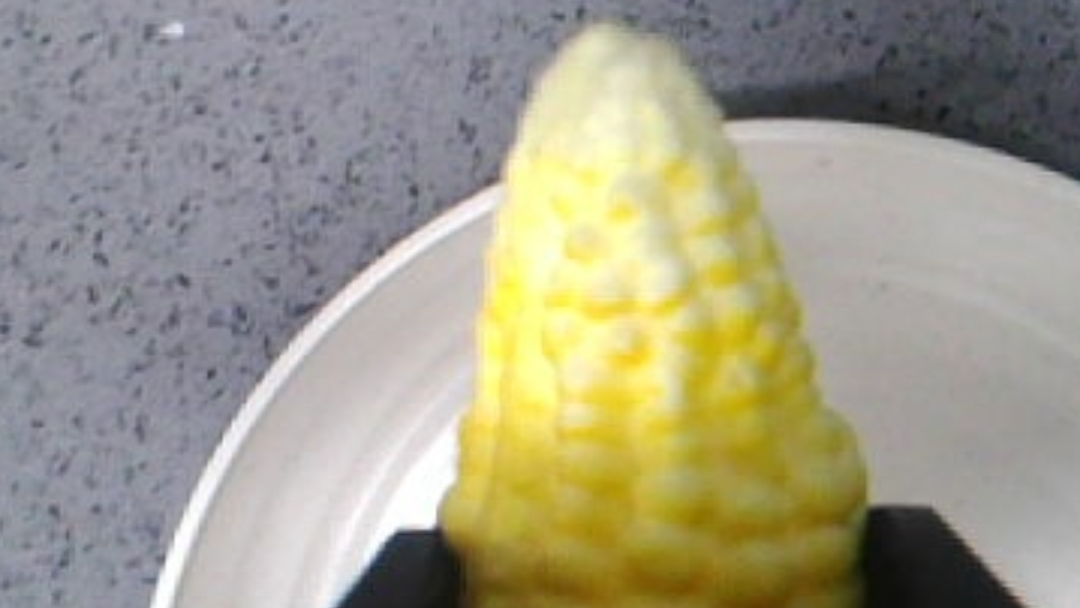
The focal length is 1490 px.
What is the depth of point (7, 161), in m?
0.269
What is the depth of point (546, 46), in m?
0.247
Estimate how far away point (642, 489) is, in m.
0.103
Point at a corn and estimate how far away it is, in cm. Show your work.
Position in the image: (651, 510)
Endpoints: (443, 528), (858, 528)
Apparent size = 858 - 443 = 415 px
Physical size ≈ 3.1 cm
Distance from the camera = focal length × physical size / apparent size = 1490 × 3.1 / 415 = 11.1 cm
